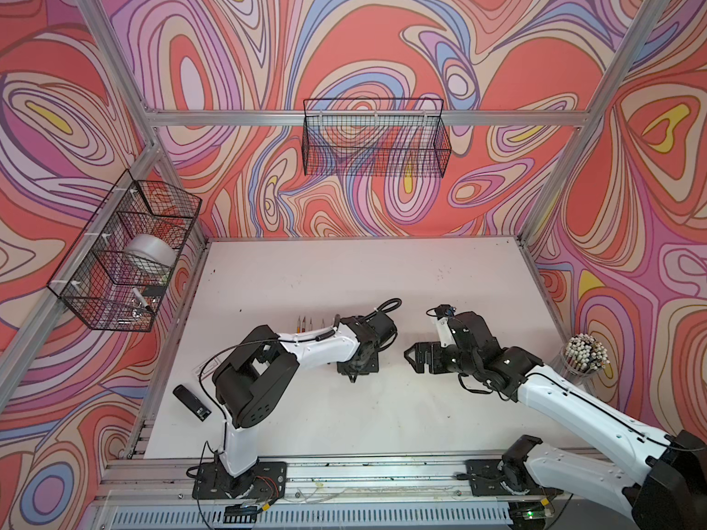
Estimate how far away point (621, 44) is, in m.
0.791
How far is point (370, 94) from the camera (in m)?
0.894
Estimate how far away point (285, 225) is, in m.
1.220
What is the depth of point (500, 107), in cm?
92.1
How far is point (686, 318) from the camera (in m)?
0.667
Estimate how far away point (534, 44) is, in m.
0.803
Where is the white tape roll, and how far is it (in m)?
(152, 253), 0.739 m
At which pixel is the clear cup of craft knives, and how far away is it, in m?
(583, 354), 0.743 m
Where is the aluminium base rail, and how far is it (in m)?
(323, 496), 0.739 m
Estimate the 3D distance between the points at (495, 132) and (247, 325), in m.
0.883
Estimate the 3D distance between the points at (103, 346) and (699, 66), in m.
1.359
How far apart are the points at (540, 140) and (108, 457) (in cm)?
139.8
